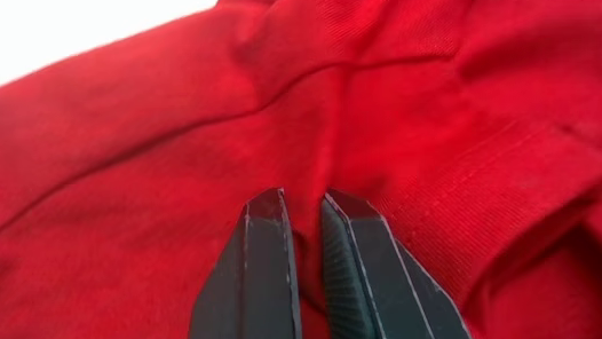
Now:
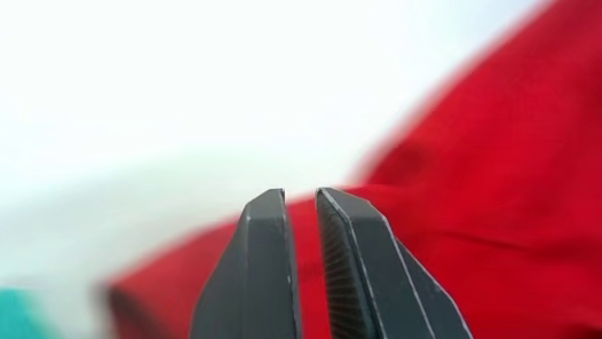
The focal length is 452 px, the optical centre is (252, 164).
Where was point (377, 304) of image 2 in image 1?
on the gripper
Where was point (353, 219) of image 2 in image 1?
on the gripper
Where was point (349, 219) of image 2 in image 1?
on the gripper
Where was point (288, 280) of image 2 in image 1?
on the gripper
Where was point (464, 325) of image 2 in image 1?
on the gripper
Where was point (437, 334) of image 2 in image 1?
on the gripper
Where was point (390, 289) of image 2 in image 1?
on the gripper
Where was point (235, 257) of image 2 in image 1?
on the gripper
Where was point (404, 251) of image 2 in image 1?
on the gripper
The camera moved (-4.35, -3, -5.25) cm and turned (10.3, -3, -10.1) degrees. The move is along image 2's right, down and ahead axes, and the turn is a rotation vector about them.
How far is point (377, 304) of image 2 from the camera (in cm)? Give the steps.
Same point in image 1: it moves with the camera, so can't triangulate
Estimated depth ≈ 6.3 cm
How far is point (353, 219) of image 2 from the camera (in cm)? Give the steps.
Same point in image 1: it moves with the camera, so can't triangulate
Estimated depth ≈ 7.7 cm
